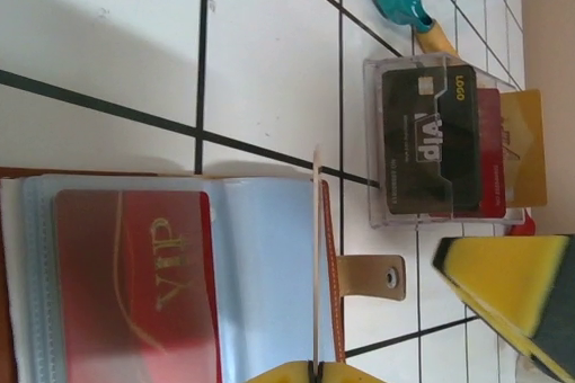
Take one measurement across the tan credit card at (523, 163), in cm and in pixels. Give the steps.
Actual size ≈ 8.3 cm
Edges: (520, 92), (526, 206)
Size in the image = √((526 - 520)² + (206 - 92)²) = 114 px
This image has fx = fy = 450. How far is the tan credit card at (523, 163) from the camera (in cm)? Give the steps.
Distance from the camera = focal length × actual size / size in the image = 450 × 8.3 / 114 = 32.8 cm
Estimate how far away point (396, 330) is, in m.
0.293
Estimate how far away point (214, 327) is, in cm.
15.9
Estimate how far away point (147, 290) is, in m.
0.139
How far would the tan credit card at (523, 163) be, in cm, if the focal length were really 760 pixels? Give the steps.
Distance from the camera = focal length × actual size / size in the image = 760 × 8.3 / 114 = 55.3 cm
